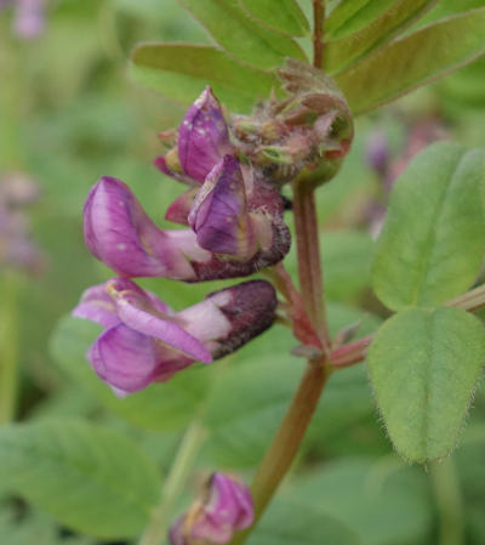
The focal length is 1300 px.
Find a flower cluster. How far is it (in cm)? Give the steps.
Pixel: (210, 231)
Opposite edges: (101, 376), (319, 71)
Span in pixels = √((319 − 101)² + (376 − 71)²) = 375 px
True span ≈ 2.4 cm
Depth = focal length × true span / span in pixels = 1300 × 2.4 / 375 = 8.3 cm
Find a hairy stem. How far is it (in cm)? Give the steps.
Pixel: (309, 259)
Opposite edges: (300, 181), (325, 350)
Span in pixels = √((325 − 300)² + (350 − 181)²) = 171 px
True span ≈ 1.1 cm
Depth = focal length × true span / span in pixels = 1300 × 1.1 / 171 = 8.4 cm
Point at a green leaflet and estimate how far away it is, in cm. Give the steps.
Pixel: (198, 74)
Opposite edges: (131, 60), (277, 88)
Span in pixels = √((277 − 131)² + (88 − 60)²) = 149 px
True span ≈ 1.0 cm
Depth = focal length × true span / span in pixels = 1300 × 1.0 / 149 = 8.7 cm
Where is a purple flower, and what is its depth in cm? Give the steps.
Pixel: (171, 248)
Opposite edges: (84, 228), (287, 248)
Span in pixels = √((287 − 84)² + (248 − 228)²) = 204 px
True span ≈ 1.3 cm
Depth = focal length × true span / span in pixels = 1300 × 1.3 / 204 = 8.3 cm
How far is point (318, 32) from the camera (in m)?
0.085
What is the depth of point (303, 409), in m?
0.090
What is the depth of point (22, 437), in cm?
10.5
